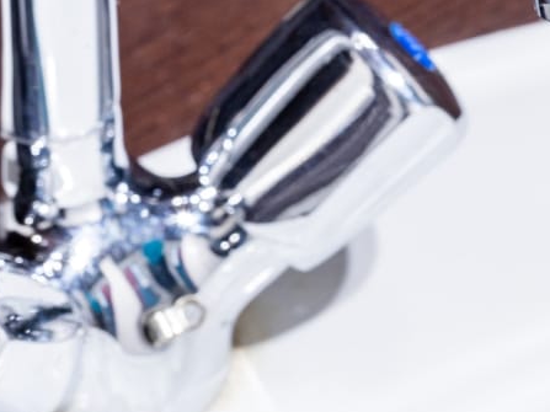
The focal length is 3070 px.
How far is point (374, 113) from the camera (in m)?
0.610
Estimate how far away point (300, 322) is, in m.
0.669
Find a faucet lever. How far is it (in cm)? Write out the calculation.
Location: (324, 126)
Opposite edges: (245, 220), (404, 31)
Size in the image = √((404 − 245)² + (220 − 31)²) = 247 px
True size ≈ 4.9 cm
Distance from the camera = focal length × true size / size in the image = 3070 × 4.9 / 247 = 60.9 cm
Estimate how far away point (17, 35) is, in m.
0.584
